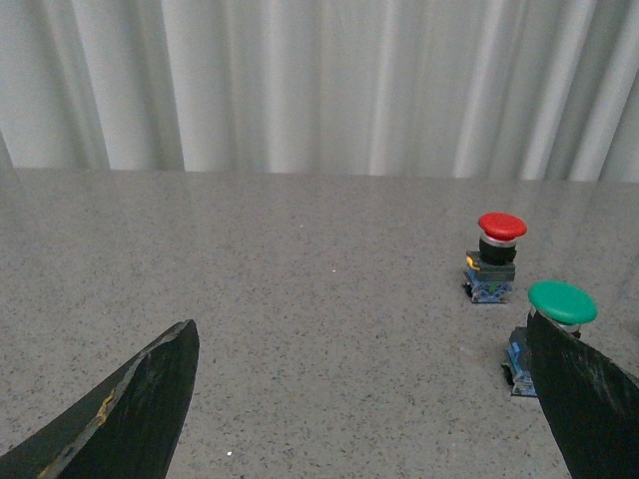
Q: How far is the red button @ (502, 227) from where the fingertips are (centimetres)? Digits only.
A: 26.8
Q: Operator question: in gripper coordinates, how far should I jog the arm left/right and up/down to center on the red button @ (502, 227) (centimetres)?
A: 14.2 to the right, 8.4 down
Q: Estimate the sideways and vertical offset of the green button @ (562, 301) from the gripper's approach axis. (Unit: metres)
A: 0.142 to the right, 0.087 down
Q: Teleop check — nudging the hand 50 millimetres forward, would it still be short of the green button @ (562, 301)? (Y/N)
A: Y.
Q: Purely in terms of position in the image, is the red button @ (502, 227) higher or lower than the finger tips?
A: Higher.
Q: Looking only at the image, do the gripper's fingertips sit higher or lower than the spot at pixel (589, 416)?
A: Higher.
